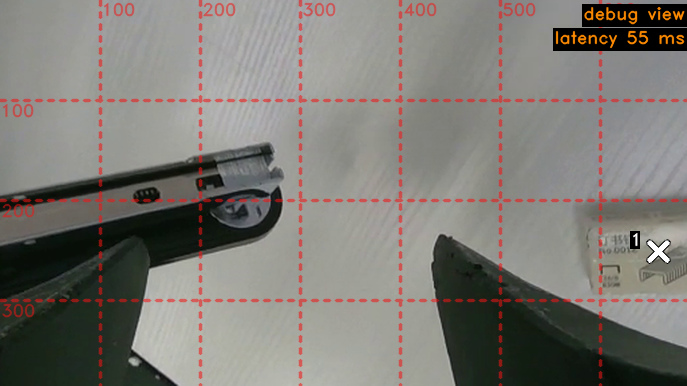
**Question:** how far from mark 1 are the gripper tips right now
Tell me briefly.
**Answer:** roughly 15.1 cm

